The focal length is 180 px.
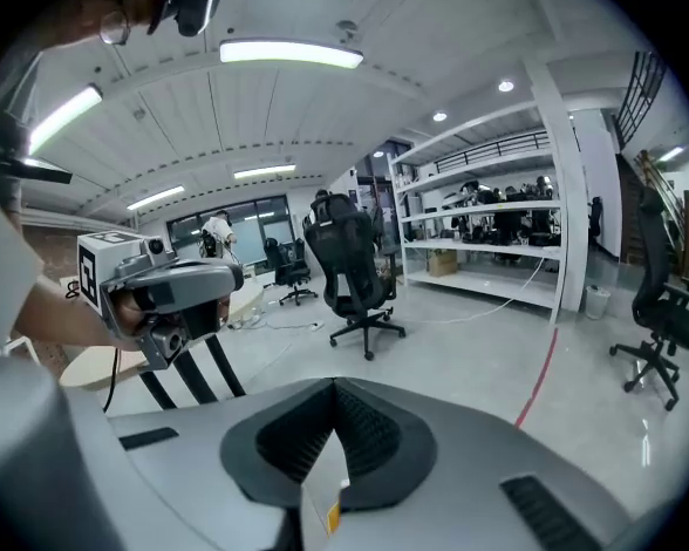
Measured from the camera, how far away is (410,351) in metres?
1.292

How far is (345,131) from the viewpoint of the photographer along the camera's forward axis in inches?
115.37

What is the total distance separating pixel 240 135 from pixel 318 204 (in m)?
2.585

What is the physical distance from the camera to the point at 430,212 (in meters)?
2.100

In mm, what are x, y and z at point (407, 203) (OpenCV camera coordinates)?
(2881, -3329, 7709)

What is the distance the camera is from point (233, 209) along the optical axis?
14.628 feet

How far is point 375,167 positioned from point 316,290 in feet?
19.146

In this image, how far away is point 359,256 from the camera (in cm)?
117.6

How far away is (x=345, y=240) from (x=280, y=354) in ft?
4.058

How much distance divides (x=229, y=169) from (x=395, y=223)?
6.341 meters

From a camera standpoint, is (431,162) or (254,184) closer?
(431,162)

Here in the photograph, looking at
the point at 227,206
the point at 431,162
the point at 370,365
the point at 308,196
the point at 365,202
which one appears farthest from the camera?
the point at 365,202

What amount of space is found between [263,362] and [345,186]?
19.181 feet

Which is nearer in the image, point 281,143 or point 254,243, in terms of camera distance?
point 281,143

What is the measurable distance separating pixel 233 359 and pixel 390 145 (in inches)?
332.62

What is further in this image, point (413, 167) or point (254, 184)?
point (254, 184)

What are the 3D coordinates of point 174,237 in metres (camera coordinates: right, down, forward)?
(-4.669, -1.161, 3.660)

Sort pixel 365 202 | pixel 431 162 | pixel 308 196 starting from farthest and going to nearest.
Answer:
pixel 365 202 > pixel 308 196 > pixel 431 162

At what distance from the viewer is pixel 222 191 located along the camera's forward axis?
13.189 feet

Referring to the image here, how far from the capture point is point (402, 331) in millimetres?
1471

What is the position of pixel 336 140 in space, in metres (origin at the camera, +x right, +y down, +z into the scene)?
(-0.127, -2.791, 3.194)

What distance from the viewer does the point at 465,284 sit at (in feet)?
6.424

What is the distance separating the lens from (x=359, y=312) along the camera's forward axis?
128.9 centimetres
